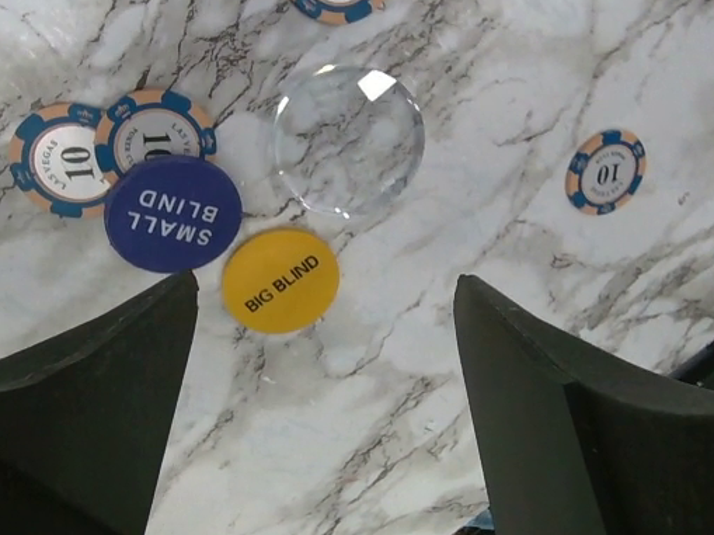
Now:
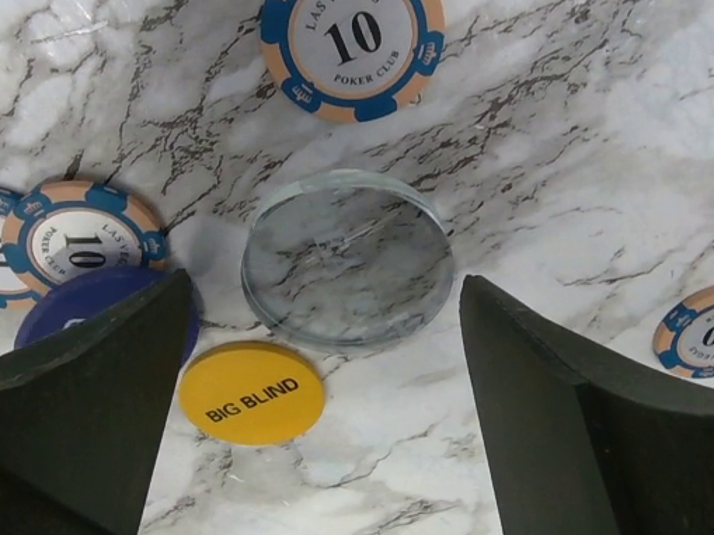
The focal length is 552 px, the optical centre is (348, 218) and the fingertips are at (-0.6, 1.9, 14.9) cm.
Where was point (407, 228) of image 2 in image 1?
[387, 104]
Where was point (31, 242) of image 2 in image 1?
[117, 142]
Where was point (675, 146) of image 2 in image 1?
[548, 28]
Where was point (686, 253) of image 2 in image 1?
[572, 110]
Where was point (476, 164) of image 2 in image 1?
[426, 53]
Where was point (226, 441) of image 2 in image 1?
[261, 334]
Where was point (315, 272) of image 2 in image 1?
[325, 149]
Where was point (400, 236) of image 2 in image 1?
[383, 111]
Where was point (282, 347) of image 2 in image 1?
[302, 230]
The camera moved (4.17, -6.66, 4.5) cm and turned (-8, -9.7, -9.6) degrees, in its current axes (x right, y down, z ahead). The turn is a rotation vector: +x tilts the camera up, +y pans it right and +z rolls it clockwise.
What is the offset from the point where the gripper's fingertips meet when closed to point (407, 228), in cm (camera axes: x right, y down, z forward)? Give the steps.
Match in image 1: (387, 104)
Lens distortion: small
Corrected for the turn = (387, 104) rotated by (8, 9.7, 9.6) degrees = (513, 33)
Shift in y = 33 − 228 = -195 px
Pixels from centre = 33 − 218 = -185 px
Depth = (focal length × move down − pixels from centre × move ahead) / shift = (552 × (-6.66) − (-185) × 4.5) / (-195) = (-3676.32 − (-832.5)) / (-195) = -2843.82 / (-195) = 14.6 cm
Right of the camera = (x − centre x) × depth / focal length = (407 − 348) × 14.6 / 552 = 1.6 cm
Down from the camera = (y − centre y) × depth / focal length = (228 − 218) × 14.6 / 552 = 0.3 cm
Offset = (right, down, depth) − fingertips = (1.6, 0.3, 14.6) − (-0.6, 1.9, 14.9) = (2.2, -1.6, -0.3) cm
Between the fingers? maybe
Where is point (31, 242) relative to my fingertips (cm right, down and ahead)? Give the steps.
Match in image 1: (117, 142)
Lens distortion: small
Corrected for the turn = (117, 142) rotated by (8, 9.7, 9.6) degrees = (236, 38)
Shift in x = 236 − 31 = 205 px
Pixels from centre = 236 − 348 = -112 px
Depth = (focal length × move right − pixels from centre × move ahead) / shift = (552 × 4.17 − (-112) × 4.5) / 205 = (2301.84 − (-504)) / 205 = 2805.84 / 205 = 13.7 cm
Right of the camera = (x − centre x) × depth / focal length = (31 − 348) × 13.7 / 552 = -7.9 cm
Down from the camera = (y − centre y) × depth / focal length = (242 − 218) × 13.7 / 552 = 0.6 cm
Offset = (right, down, depth) − fingertips = (-7.9, 0.6, 13.7) − (-0.6, 1.9, 14.9) = (-7.3, -1.3, -1.2) cm
Between the fingers? no
